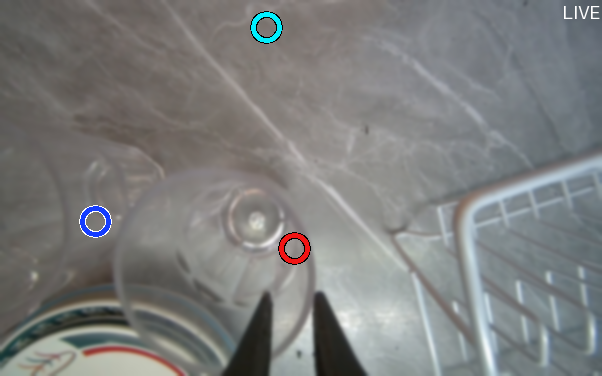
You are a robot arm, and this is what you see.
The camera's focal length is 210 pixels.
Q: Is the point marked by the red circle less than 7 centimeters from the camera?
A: no
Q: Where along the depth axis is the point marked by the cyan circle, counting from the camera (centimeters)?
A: 16.6 centimeters
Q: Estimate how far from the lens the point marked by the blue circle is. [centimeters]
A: 17.2 centimeters
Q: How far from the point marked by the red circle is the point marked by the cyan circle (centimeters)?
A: 16.8 centimeters
